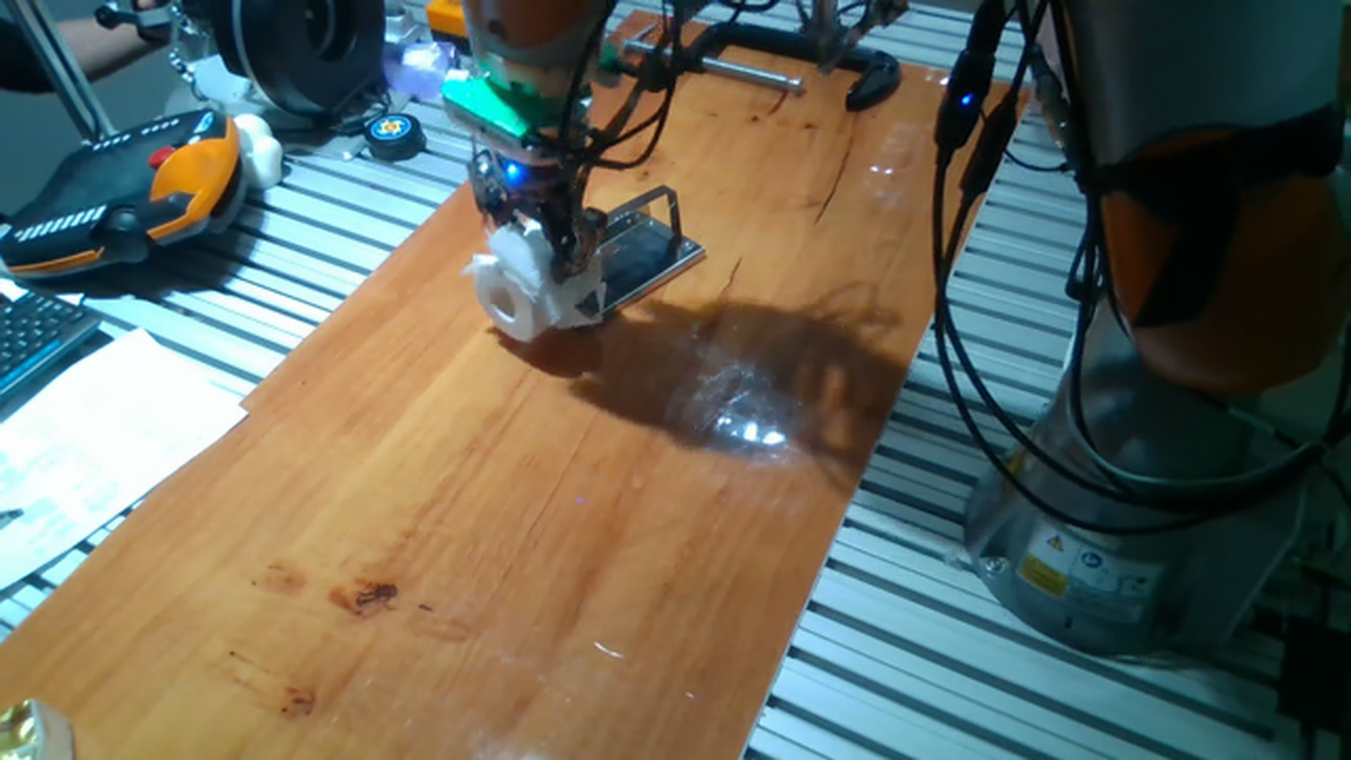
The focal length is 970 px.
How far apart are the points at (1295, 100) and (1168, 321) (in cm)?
11.8
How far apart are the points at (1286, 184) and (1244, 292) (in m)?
0.054
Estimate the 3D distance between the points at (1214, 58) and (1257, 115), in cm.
3.3
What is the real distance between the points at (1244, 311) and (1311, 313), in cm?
3.1
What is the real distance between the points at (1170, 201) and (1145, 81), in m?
0.060
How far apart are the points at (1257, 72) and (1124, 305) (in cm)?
12.8
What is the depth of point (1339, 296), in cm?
47.8
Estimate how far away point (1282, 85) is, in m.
0.450
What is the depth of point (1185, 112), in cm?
46.8
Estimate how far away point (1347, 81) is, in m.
0.457
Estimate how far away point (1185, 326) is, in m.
0.500
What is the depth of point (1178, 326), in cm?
50.2
